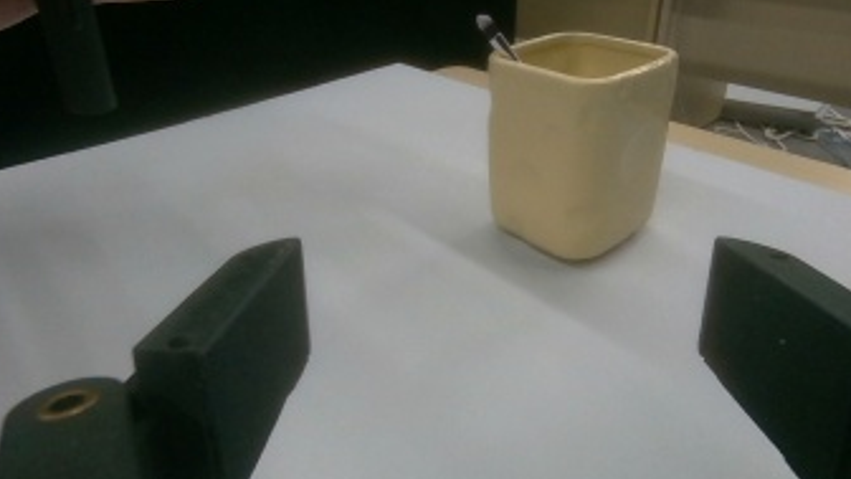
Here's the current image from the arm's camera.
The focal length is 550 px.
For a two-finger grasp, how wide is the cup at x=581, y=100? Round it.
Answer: 10 centimeters
